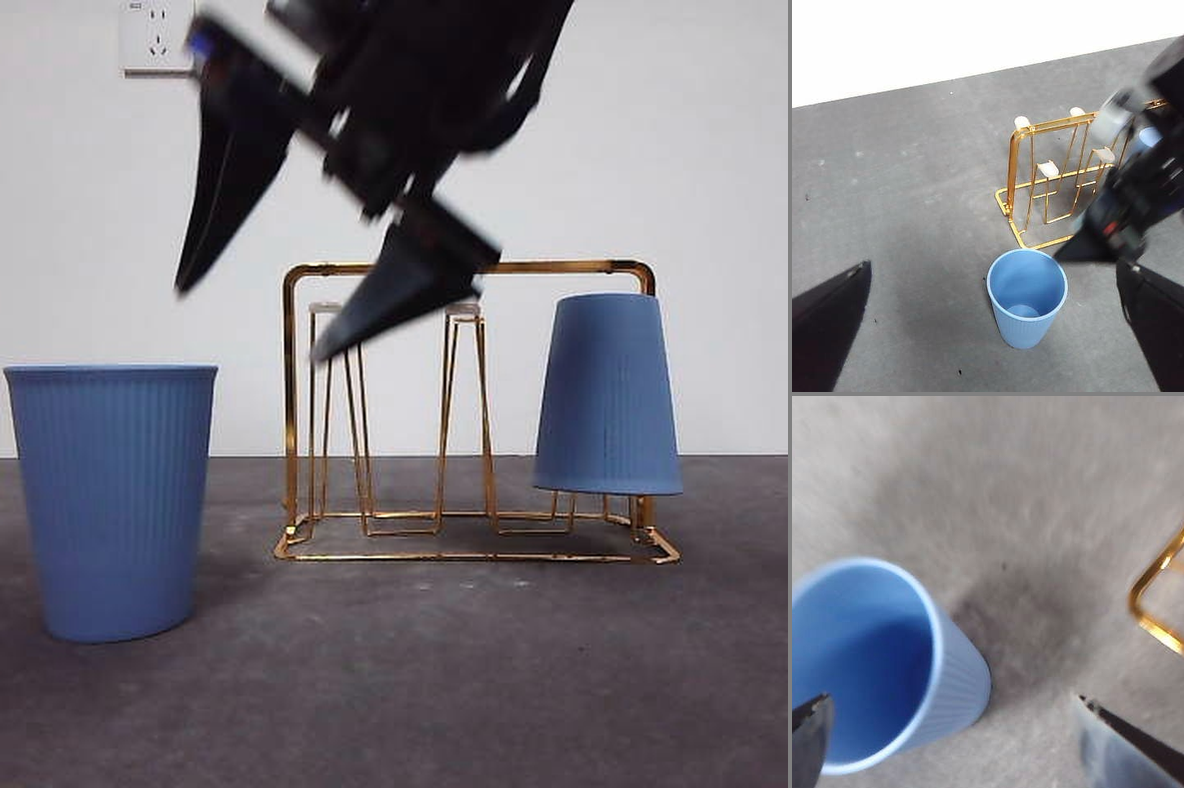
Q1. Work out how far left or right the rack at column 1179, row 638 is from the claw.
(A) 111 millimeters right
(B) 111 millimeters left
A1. A

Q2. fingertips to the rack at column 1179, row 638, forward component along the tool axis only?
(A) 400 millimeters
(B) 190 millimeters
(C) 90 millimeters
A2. C

